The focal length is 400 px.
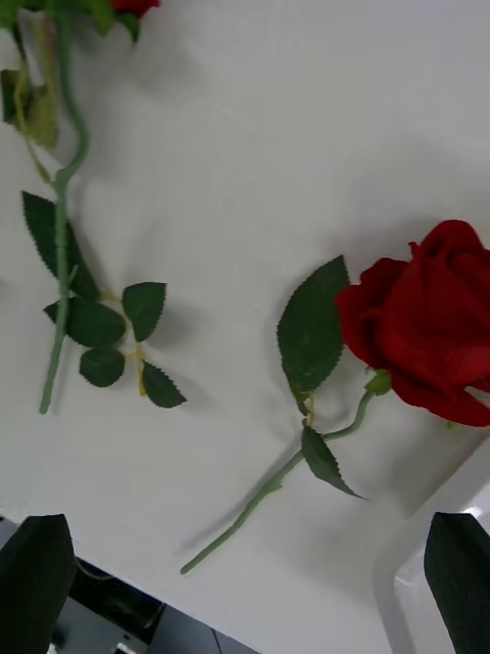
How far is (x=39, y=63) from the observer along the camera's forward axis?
0.21 meters

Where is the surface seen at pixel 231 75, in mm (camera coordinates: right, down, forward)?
(-4, -126, 198)

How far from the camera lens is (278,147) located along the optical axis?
205mm

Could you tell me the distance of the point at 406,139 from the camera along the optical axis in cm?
19.1

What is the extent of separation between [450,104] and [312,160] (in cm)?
6.6

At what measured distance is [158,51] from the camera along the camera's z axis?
0.20m

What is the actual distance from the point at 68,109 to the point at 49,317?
12.9 cm

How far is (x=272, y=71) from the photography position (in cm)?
19.3

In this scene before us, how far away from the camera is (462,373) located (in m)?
0.17

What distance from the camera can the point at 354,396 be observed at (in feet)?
0.80

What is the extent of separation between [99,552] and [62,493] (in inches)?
2.67

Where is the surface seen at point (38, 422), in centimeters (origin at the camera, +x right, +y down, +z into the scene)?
(-15.8, 7.4, 31.2)

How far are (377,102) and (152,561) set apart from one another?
0.37 m

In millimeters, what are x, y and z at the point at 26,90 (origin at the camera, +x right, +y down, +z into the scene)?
(-113, -125, 209)

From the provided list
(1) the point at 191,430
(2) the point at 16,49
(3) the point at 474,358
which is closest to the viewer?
(3) the point at 474,358

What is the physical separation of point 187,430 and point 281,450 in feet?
0.22

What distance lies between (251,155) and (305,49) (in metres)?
0.05

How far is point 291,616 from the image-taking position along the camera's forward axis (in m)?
0.33

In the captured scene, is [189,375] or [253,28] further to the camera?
[189,375]

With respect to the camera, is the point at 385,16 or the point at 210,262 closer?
the point at 385,16

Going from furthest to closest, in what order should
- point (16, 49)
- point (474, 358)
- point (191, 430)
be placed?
point (191, 430) → point (16, 49) → point (474, 358)

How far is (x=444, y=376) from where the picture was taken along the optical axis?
17.6 centimetres

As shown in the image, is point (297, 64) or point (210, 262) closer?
point (297, 64)
